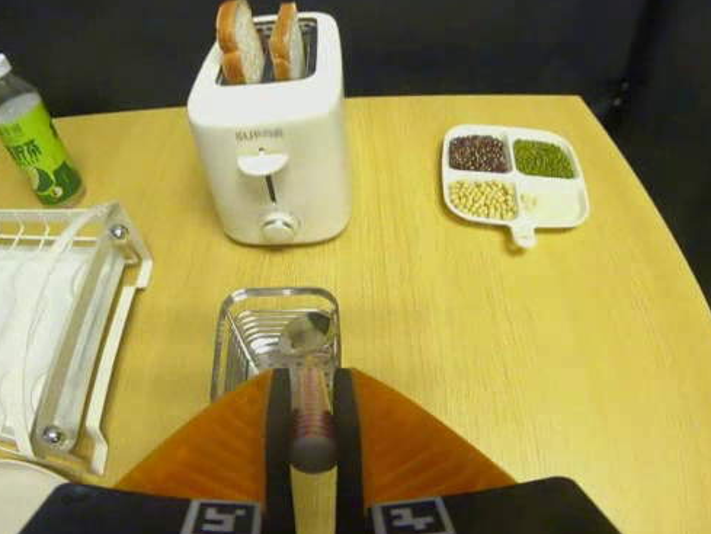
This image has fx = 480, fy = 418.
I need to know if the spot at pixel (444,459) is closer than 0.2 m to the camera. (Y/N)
Y.
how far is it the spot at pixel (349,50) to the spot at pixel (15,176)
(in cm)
51.8
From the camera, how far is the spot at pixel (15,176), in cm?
50.3
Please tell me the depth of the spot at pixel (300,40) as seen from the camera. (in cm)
37.6
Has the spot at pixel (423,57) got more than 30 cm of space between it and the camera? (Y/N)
Y.
